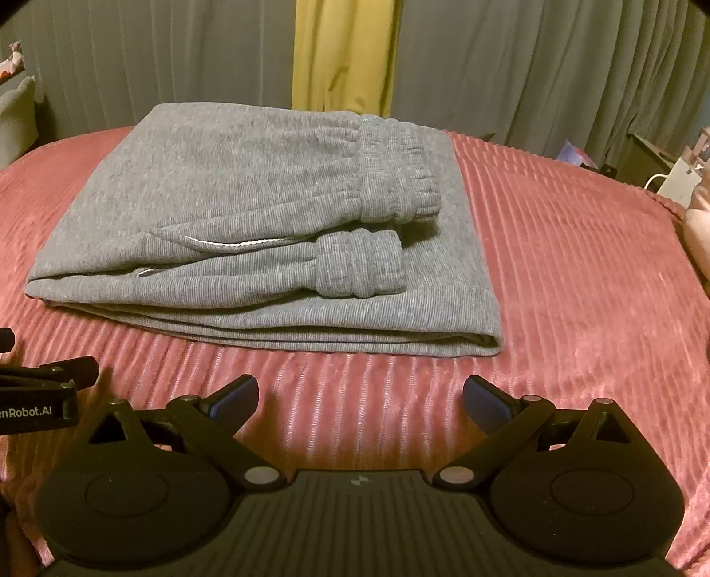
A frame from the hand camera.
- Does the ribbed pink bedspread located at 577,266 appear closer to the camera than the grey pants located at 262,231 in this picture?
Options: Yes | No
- No
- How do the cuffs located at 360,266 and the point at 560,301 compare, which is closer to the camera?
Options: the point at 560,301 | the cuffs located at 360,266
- the cuffs located at 360,266
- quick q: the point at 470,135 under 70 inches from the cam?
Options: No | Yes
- Yes
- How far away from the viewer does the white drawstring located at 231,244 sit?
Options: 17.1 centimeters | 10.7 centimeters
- 17.1 centimeters
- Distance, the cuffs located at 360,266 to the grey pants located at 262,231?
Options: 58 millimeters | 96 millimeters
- 58 millimeters
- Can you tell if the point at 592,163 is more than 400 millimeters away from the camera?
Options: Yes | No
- Yes
